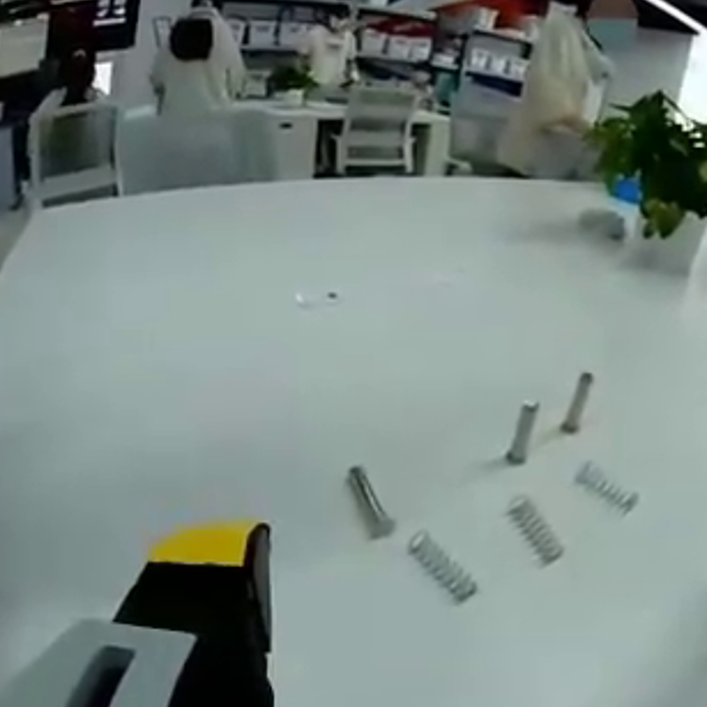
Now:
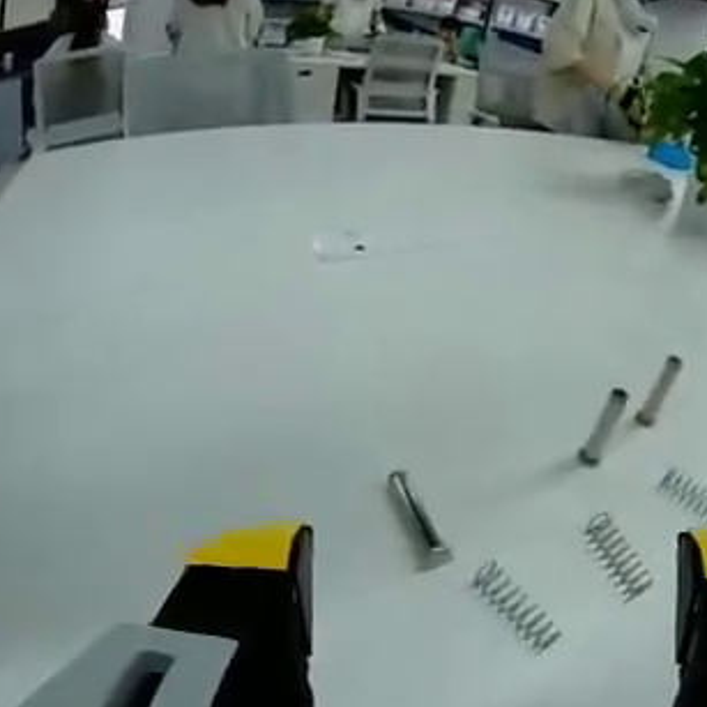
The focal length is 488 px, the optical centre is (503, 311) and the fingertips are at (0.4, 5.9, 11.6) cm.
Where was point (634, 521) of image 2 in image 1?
[552, 505]
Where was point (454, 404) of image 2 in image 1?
[405, 418]
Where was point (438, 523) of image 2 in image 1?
[386, 505]
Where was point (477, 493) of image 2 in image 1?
[421, 482]
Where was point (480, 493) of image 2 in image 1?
[423, 482]
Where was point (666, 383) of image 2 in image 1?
[583, 396]
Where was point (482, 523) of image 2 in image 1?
[422, 505]
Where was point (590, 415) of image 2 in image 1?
[521, 425]
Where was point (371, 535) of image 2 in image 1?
[331, 518]
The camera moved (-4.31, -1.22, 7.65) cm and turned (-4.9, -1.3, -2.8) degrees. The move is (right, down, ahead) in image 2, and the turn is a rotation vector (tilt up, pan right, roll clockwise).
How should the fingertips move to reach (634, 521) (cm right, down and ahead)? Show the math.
Match in image 1: (552, 505)
Lens distortion: too large to triangulate
Depth by eye ≈ 26.9 cm
Right of the camera ≈ 7.9 cm
Down from the camera ≈ 12.7 cm
Offset = (right, down, depth) − fingertips = (7.9, 12.7, 26.9) − (0.4, 5.9, 11.6) = (7.5, 6.8, 15.3) cm
Between the fingers? no
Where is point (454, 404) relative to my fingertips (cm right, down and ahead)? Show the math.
Match in image 1: (405, 418)
Lens distortion: too large to triangulate
Depth by eye ≈ 32.8 cm
Right of the camera = (x − centre x) × depth / focal length = (454 − 503) × 32.8 / 488 = -3.3 cm
Down from the camera = (y − centre y) × depth / focal length = (404 − 311) × 32.8 / 488 = 6.3 cm
Offset = (right, down, depth) − fingertips = (-3.3, 6.3, 32.8) − (0.4, 5.9, 11.6) = (-3.7, 0.4, 21.2) cm
Between the fingers? no
